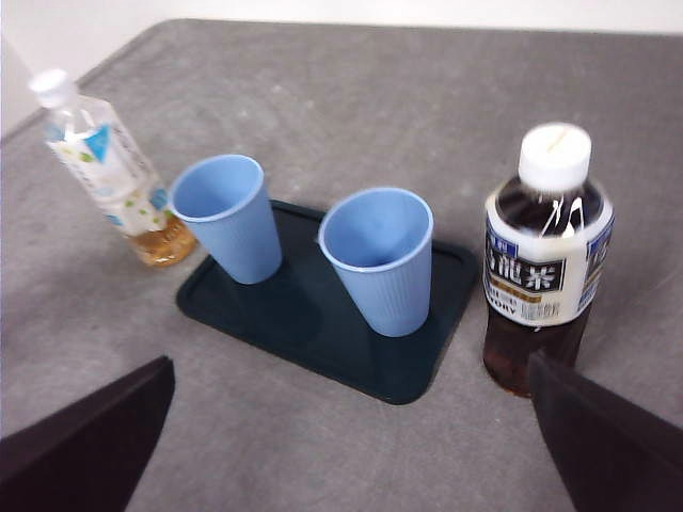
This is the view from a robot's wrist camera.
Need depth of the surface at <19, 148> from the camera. Approx. 742 mm
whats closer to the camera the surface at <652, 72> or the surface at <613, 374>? The surface at <613, 374>
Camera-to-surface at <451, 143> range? Approx. 552 mm
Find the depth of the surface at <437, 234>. Approx. 470 mm
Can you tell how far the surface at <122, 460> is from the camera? Approx. 100 mm
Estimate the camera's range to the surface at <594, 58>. Approx. 601 mm
